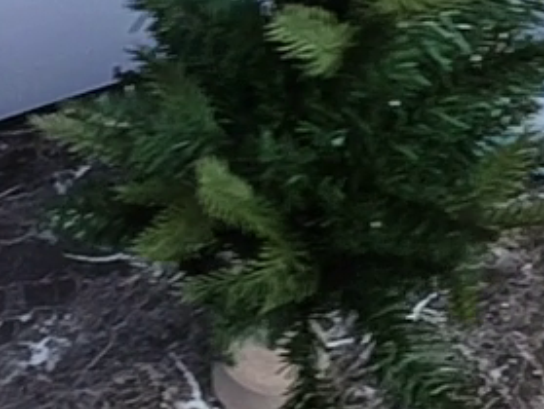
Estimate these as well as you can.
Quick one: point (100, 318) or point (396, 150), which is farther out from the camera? point (100, 318)
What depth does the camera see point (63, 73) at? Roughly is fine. 671 mm
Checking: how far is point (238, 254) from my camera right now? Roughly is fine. 275 mm
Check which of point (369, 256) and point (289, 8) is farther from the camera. point (369, 256)
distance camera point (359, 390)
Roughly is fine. 493 mm
